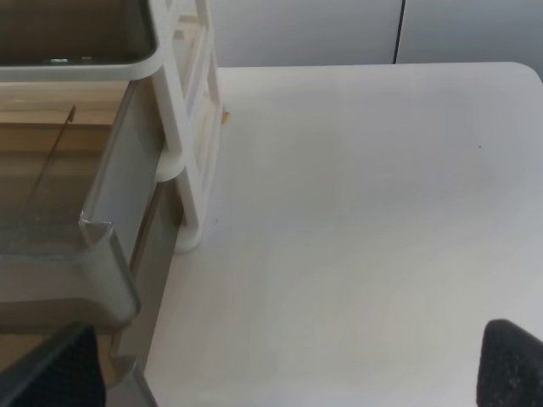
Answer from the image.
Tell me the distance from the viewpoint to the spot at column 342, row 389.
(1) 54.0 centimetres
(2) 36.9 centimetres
(2)
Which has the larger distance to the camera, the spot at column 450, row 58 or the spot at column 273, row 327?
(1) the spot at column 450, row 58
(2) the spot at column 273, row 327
(1)
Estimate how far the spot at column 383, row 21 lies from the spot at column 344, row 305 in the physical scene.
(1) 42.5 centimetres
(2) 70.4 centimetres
(1)
